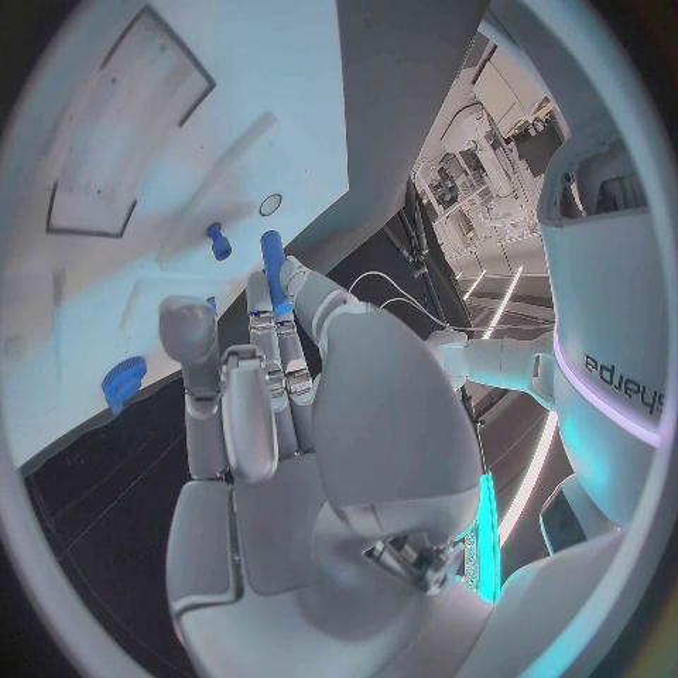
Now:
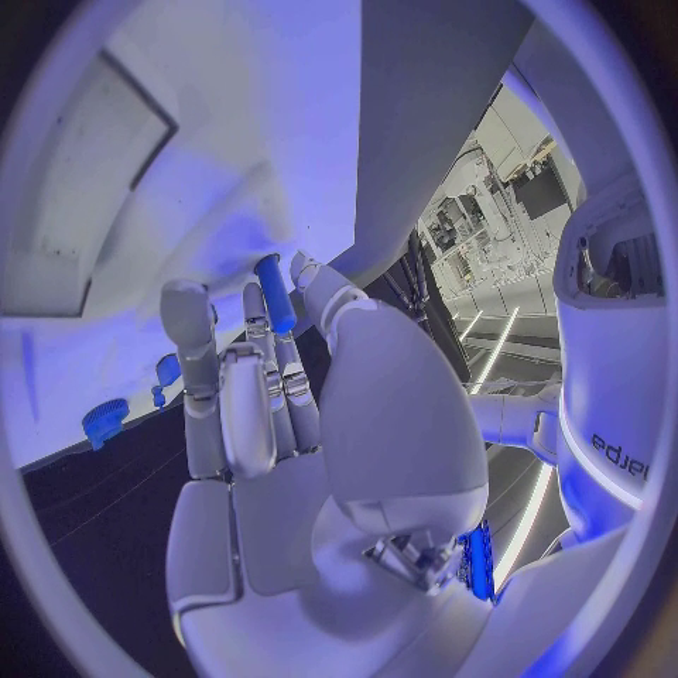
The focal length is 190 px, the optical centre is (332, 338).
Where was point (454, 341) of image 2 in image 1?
[457, 298]
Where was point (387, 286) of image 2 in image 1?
[386, 240]
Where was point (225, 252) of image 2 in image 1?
[236, 191]
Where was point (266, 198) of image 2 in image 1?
[270, 143]
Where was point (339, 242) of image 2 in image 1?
[335, 187]
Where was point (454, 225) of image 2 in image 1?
[455, 182]
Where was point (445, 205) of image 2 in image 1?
[446, 161]
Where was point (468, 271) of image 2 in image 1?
[471, 229]
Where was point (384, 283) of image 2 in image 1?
[383, 237]
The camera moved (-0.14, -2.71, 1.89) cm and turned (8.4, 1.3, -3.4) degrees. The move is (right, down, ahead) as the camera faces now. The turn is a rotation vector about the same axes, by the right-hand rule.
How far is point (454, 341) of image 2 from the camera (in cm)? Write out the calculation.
Match in image 1: (457, 298)
Lens distortion: too large to triangulate
Depth by eye: about 144.4 cm
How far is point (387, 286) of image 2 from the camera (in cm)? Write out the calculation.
Match in image 1: (386, 240)
Lens distortion: too large to triangulate
Depth by eye: about 66.7 cm
